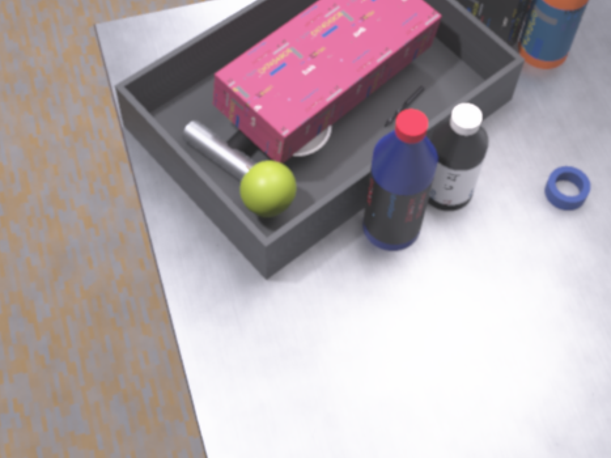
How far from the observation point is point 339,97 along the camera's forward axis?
1119mm

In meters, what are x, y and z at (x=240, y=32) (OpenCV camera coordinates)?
(-0.077, -0.231, 1.213)

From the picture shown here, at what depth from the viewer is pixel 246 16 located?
119.9 centimetres

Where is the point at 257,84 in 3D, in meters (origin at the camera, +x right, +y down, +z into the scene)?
(-0.052, -0.155, 1.108)

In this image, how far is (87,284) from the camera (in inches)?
76.59

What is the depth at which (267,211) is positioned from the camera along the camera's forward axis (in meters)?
1.089

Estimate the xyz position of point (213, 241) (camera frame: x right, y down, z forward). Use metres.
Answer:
(-0.099, 0.013, 1.127)

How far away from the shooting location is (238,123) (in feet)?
3.736

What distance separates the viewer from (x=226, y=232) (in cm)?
111.7

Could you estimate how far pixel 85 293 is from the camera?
76.22 inches

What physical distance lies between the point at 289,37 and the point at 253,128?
11.3 cm

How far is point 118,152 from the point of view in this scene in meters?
2.093

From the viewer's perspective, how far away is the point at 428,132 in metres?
1.124

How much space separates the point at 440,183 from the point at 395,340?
17.7 cm
